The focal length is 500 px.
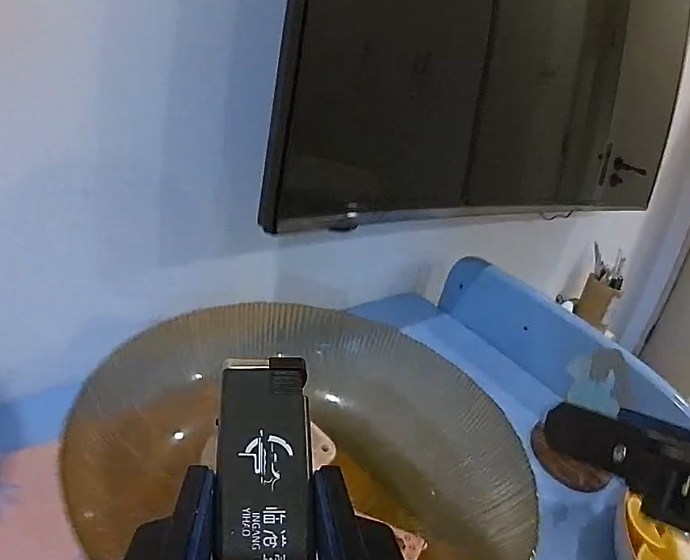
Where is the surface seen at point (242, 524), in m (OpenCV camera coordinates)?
(-0.022, 0.054, 0.098)

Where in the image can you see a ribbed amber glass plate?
(428, 395)

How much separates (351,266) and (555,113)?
0.275 meters

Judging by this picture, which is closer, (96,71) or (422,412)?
(96,71)

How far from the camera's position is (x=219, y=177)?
36.6 centimetres

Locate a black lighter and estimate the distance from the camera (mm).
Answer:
(263, 501), 103 mm

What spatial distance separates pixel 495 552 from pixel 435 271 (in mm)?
446

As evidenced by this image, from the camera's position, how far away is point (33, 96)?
0.797 feet

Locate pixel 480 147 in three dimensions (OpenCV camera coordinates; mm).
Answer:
(113, -110, 390)

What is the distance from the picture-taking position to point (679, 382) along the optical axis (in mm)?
2380

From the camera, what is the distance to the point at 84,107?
0.270m

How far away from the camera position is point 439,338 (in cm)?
54.9

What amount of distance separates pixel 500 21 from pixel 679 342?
275.0cm

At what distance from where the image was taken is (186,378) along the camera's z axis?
0.302 metres

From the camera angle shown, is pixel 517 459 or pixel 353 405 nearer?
pixel 517 459

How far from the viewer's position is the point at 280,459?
11.0 centimetres

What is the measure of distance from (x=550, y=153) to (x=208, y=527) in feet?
1.649

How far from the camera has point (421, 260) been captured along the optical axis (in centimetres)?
61.8

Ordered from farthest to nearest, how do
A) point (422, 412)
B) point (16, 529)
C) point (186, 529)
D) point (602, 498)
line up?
1. point (602, 498)
2. point (422, 412)
3. point (16, 529)
4. point (186, 529)
